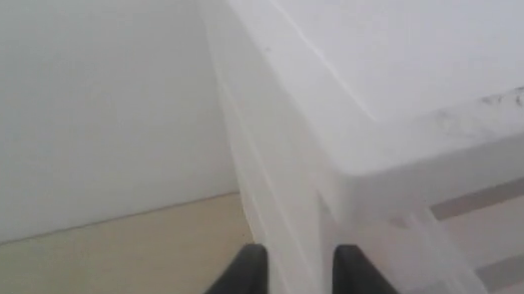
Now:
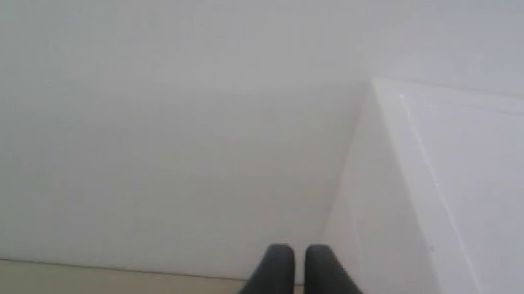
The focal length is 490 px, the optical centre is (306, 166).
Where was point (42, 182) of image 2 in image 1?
out of view
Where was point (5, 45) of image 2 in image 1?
out of view
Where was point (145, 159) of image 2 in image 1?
[28, 99]
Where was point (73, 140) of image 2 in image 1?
out of view
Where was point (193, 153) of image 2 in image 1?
[74, 76]
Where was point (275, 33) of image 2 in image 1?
out of view
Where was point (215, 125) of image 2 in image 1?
[80, 35]
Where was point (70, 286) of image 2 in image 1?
[16, 259]
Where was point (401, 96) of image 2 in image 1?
out of view
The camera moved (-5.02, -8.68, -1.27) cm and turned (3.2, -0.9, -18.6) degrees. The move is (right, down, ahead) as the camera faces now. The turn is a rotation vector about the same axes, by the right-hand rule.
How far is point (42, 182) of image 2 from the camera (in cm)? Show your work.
Match in image 1: out of view, so can't triangulate
Estimated depth ≈ 40.1 cm
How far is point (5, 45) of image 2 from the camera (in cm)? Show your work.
Match in image 1: out of view, so can't triangulate
Estimated depth ≈ 32.9 cm
